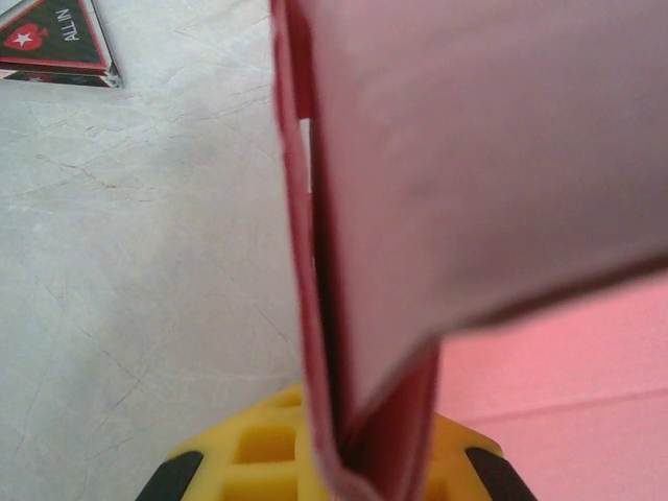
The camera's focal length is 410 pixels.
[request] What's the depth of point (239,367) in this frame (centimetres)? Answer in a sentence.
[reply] From where the picture was taken, point (239,367) is about 13 centimetres away.
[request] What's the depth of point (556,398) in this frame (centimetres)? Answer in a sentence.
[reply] From where the picture was taken, point (556,398) is about 12 centimetres away.
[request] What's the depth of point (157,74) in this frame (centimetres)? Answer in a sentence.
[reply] From where the picture was taken, point (157,74) is about 17 centimetres away.
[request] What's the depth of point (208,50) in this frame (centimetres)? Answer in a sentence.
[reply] From where the picture was taken, point (208,50) is about 18 centimetres away.
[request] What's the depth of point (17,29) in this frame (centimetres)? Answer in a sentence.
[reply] From where the picture was taken, point (17,29) is about 17 centimetres away.
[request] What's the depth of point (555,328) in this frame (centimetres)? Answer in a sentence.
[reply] From where the picture was taken, point (555,328) is about 13 centimetres away.
